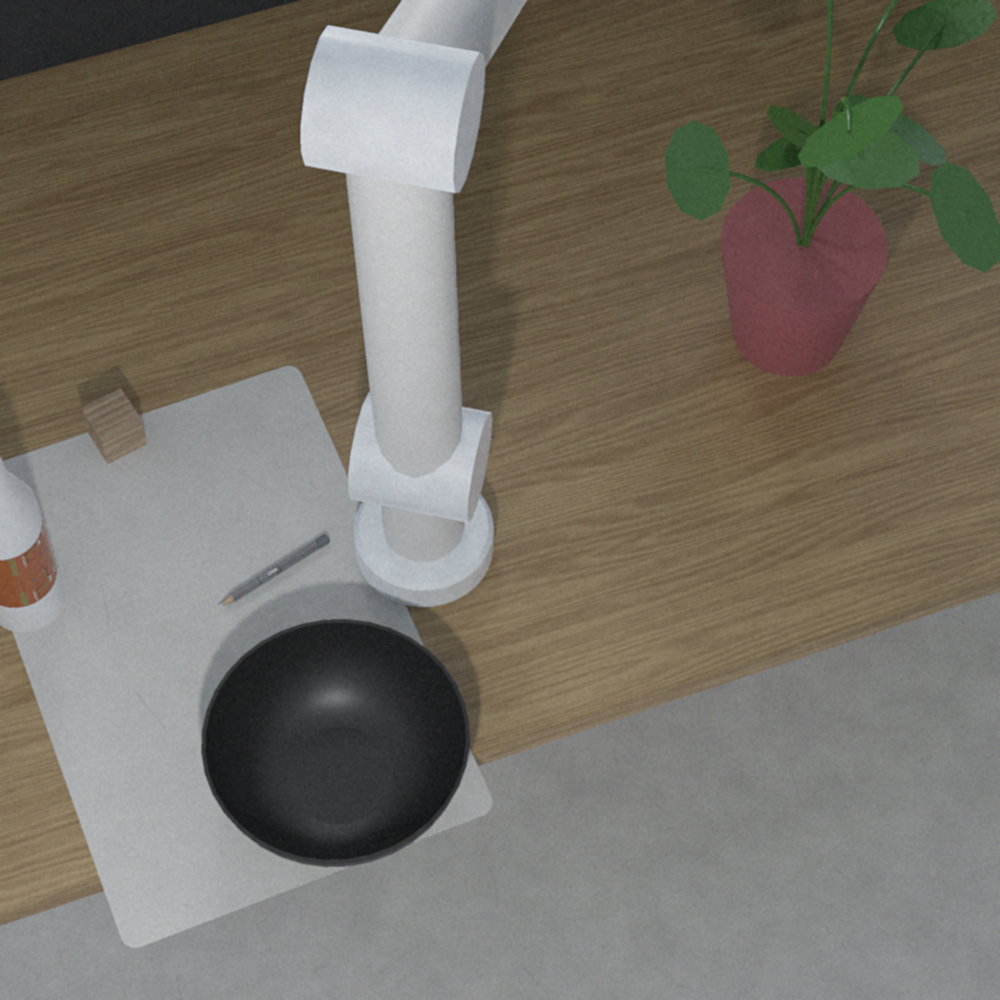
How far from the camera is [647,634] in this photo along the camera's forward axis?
188.7cm

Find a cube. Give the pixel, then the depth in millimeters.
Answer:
(114, 426), 1937 millimeters

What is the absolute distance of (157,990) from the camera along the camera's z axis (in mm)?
2563

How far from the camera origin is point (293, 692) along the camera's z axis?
1.835m

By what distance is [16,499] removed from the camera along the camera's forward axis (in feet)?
5.755

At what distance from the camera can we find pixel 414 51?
1.389 m

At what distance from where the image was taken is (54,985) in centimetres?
256.5

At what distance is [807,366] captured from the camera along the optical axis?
1.996 metres

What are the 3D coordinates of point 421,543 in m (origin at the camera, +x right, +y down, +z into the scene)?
(-0.060, 0.033, 1.853)

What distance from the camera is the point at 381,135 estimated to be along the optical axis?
138.2 cm

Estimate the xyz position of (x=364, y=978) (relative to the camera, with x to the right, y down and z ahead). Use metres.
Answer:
(-0.144, 0.510, 2.572)

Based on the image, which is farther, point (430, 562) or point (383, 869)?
point (383, 869)

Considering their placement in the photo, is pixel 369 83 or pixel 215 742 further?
pixel 215 742

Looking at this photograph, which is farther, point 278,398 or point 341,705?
point 278,398

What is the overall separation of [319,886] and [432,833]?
855mm

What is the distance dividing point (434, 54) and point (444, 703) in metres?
0.583

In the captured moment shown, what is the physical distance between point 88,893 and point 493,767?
0.948 meters

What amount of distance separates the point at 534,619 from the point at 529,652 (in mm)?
29
